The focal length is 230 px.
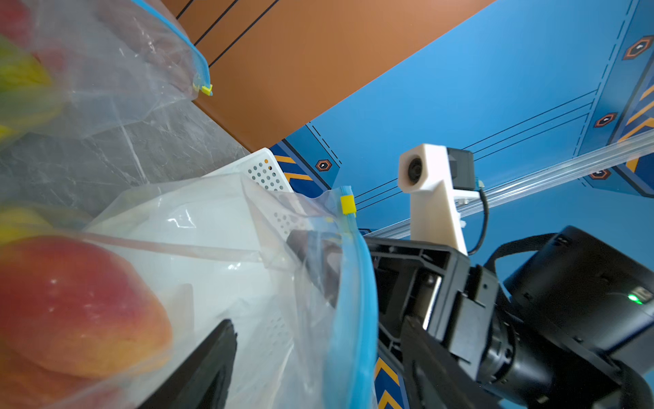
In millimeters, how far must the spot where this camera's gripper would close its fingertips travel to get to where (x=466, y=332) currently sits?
80

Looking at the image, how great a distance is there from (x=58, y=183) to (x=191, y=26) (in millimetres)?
301

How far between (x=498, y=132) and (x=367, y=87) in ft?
1.295

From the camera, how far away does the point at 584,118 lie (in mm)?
587

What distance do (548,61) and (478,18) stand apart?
20.2cm

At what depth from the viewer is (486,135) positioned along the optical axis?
2.011 ft

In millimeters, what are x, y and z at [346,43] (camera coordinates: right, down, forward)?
(48, -270, 420)

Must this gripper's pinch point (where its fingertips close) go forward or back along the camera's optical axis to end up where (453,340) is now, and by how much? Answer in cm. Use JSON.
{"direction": "forward", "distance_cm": 2.0}

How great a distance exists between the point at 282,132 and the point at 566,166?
866mm

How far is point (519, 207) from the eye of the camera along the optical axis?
758 mm

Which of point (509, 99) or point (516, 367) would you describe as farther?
point (509, 99)

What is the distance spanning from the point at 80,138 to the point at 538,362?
470 millimetres

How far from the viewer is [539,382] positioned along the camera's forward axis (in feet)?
0.470

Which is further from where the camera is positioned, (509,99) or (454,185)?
(509,99)

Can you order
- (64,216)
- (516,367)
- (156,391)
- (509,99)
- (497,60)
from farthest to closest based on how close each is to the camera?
1. (509,99)
2. (497,60)
3. (64,216)
4. (516,367)
5. (156,391)

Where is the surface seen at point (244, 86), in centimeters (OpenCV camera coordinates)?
(-15.3, -21.9, 46.7)

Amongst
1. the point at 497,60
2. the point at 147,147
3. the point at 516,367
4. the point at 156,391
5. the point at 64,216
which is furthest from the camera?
the point at 497,60

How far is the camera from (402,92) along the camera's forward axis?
505 mm

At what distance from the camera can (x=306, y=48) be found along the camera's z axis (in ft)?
1.384

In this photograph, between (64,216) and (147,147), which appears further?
(147,147)

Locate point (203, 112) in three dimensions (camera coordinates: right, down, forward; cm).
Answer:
(-23.8, -16.8, 46.7)

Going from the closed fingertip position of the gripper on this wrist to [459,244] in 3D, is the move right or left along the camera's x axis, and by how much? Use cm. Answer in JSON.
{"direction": "right", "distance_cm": 9.2}

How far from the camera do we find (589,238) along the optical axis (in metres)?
0.143

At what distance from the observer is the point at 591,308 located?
0.131 metres

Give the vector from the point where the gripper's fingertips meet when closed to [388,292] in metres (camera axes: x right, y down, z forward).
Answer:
(0.040, 0.001, 0.041)

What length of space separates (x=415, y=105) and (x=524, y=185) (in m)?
0.525

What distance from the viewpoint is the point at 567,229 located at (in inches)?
6.10
